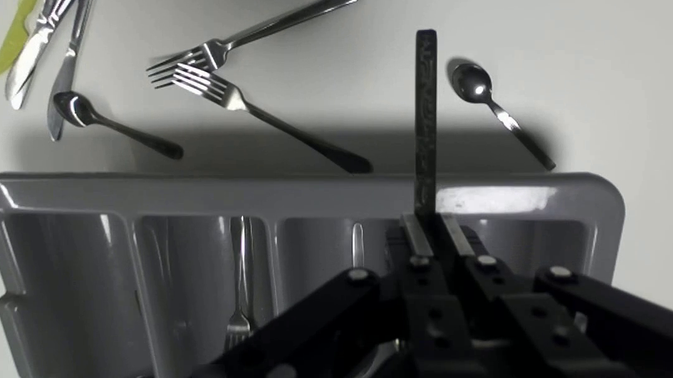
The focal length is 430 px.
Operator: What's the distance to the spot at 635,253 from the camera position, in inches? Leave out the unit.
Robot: 16.2
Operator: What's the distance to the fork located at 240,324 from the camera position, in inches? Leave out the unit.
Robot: 18.6
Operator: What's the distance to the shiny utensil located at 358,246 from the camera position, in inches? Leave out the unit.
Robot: 17.1
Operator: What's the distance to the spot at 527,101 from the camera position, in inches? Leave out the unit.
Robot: 15.1
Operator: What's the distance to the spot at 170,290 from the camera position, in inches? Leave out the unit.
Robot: 16.5
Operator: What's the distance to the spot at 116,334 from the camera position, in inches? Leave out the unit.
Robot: 19.9
